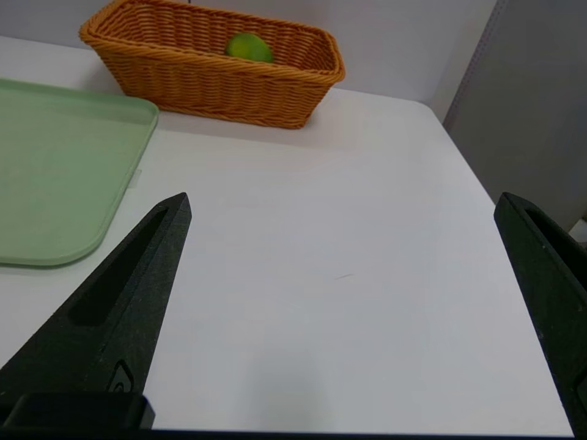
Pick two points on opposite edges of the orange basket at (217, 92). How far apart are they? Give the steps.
Real size ≈ 26.8 cm
Edges: (80, 38), (335, 84)
Size in the image = √((335 - 80)² + (84 - 38)²) = 259 px
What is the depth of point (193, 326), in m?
0.271
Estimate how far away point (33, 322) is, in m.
0.251
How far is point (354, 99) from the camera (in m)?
0.626
